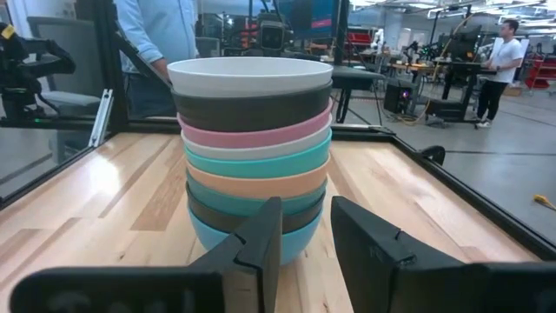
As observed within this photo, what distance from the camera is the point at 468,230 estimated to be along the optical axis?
414 mm

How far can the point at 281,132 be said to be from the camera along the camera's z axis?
0.216 metres

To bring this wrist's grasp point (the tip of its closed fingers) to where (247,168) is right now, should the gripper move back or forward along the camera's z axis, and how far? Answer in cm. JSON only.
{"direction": "forward", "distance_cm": 11.5}

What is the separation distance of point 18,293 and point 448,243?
1.481 ft

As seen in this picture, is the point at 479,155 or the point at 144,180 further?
the point at 479,155

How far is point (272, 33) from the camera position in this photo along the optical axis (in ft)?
1.808

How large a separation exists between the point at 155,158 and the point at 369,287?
585mm

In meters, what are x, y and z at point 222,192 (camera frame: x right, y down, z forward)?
(-0.047, 0.029, 0.236)

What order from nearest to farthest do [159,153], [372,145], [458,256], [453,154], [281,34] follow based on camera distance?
[458,256], [281,34], [159,153], [372,145], [453,154]

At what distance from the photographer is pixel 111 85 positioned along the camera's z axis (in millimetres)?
680

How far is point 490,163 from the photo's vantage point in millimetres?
3088

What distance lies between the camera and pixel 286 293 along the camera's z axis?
29.1cm

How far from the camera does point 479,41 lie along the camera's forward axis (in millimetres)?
4191

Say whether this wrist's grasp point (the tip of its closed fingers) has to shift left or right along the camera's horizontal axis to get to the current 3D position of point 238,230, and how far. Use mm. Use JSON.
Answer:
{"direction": "left", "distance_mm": 21}

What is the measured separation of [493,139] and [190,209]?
4.770 m

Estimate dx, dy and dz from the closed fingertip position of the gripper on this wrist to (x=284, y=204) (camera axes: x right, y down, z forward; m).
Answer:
(-0.005, 0.022, 0.137)

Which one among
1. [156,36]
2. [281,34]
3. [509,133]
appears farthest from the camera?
[509,133]

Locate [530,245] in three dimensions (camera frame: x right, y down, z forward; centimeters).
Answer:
(34.4, 12.0, 38.1)

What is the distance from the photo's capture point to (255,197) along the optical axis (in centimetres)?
23.6

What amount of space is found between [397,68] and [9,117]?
5168mm

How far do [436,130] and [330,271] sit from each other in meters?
4.489

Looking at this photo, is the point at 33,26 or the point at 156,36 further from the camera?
the point at 33,26

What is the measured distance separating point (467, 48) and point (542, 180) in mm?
2451

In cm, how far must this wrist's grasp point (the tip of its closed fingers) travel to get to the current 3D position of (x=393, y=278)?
5.1

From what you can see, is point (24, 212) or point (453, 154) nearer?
point (24, 212)

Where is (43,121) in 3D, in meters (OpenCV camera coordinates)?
(-0.608, -0.095, 0.719)

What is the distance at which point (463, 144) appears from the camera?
3.610 metres
